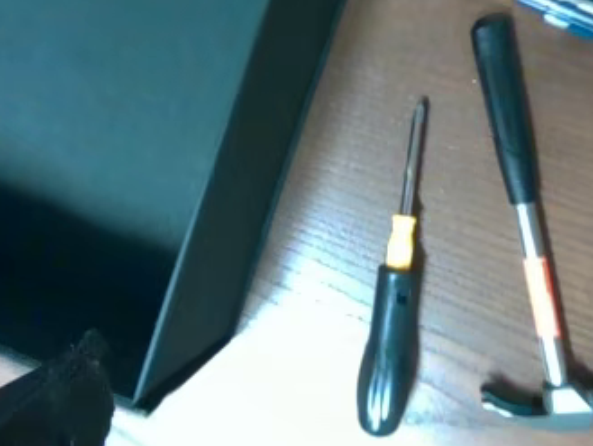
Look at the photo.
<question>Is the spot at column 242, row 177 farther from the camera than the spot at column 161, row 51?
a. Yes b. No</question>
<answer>b.</answer>
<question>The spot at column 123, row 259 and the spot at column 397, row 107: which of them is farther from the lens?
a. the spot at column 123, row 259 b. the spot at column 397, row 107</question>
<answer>a.</answer>
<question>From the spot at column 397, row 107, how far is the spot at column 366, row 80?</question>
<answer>1.9 centimetres</answer>
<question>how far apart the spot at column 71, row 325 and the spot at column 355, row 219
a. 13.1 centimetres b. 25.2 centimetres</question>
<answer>a.</answer>
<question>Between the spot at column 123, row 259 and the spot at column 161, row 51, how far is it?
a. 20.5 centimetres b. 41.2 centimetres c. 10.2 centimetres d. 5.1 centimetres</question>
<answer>c.</answer>
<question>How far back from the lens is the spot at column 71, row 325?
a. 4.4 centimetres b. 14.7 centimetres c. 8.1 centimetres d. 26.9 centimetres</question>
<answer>d.</answer>
